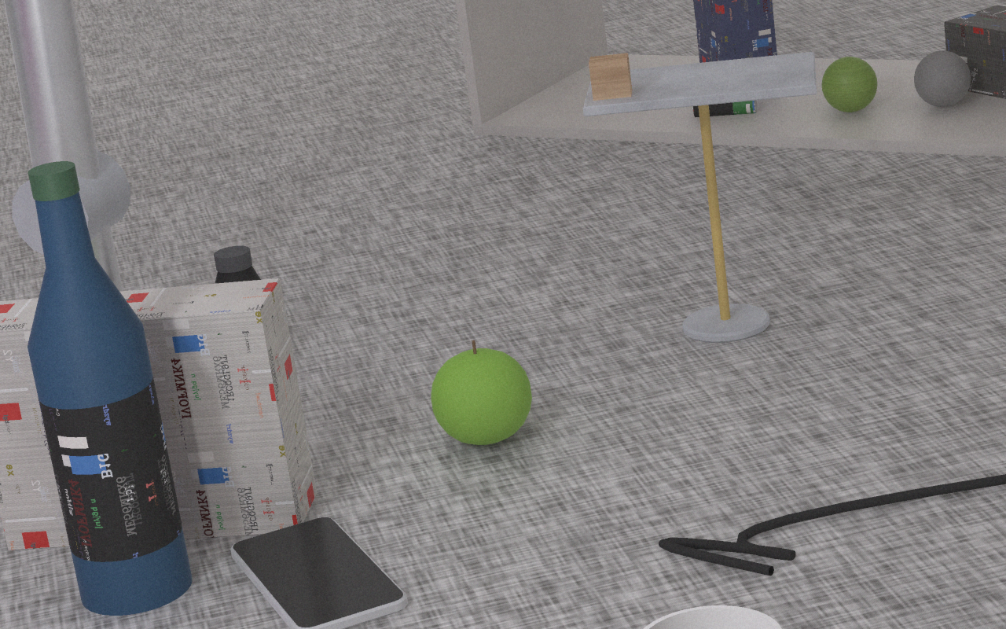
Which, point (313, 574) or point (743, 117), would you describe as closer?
point (313, 574)

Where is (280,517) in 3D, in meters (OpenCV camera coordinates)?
(-0.157, 0.143, 1.660)

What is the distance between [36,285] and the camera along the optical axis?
2275mm

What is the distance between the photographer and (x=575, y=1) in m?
2.718

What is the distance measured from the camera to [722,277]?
1.911m

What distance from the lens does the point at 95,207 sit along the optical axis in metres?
1.879

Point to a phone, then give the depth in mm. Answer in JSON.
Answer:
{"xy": [318, 576], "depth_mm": 1572}

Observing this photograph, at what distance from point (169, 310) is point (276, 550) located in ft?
0.595

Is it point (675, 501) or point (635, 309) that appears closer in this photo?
point (675, 501)

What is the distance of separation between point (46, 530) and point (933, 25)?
4.747ft

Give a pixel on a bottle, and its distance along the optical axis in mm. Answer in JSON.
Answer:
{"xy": [101, 417], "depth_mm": 1526}

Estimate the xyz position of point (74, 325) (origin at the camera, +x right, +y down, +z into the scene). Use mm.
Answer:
(-275, 7, 1512)

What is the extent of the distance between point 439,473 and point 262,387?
17.0cm

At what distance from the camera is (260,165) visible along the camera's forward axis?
8.445 feet

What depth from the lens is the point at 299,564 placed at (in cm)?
159.3

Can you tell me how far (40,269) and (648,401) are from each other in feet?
2.545

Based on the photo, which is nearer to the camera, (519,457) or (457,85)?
(519,457)

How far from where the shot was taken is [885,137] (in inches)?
91.67

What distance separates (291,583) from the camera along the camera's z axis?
1569 mm
